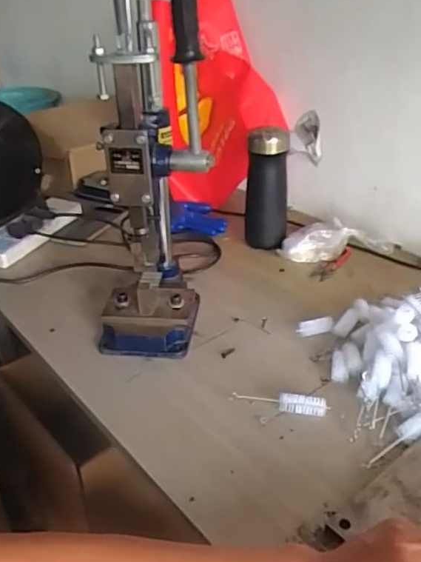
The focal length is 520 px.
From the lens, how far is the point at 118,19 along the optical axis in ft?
1.782

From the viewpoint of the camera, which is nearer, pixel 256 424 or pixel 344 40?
pixel 256 424

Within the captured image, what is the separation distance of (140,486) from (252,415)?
328 millimetres

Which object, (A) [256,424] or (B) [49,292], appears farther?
(B) [49,292]

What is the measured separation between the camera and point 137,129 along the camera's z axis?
0.588 metres

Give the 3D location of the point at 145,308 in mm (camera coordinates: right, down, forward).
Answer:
(-88, 37, 707)

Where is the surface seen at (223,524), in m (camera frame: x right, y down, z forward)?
(0.011, 0.218, 0.469)

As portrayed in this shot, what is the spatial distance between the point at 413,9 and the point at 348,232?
0.354m

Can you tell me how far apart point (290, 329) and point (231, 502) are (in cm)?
29.3

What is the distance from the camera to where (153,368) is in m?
0.667

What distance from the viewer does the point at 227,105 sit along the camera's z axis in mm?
1053

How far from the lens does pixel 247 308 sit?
78.6cm

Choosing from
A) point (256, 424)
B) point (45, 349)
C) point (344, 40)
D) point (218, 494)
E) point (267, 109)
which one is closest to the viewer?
point (218, 494)

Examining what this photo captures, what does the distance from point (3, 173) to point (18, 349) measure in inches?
13.61

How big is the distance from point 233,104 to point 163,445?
2.395 feet

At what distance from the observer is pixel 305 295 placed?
32.00 inches

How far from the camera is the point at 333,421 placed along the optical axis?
57.1 centimetres

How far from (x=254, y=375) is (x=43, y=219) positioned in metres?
0.554

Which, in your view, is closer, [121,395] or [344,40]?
[121,395]

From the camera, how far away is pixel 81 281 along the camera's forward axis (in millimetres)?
875

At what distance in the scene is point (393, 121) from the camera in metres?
0.881

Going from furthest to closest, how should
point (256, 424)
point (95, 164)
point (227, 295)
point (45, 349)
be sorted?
point (95, 164)
point (227, 295)
point (45, 349)
point (256, 424)

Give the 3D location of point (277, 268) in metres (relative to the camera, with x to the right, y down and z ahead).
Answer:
(0.114, -0.021, 0.893)
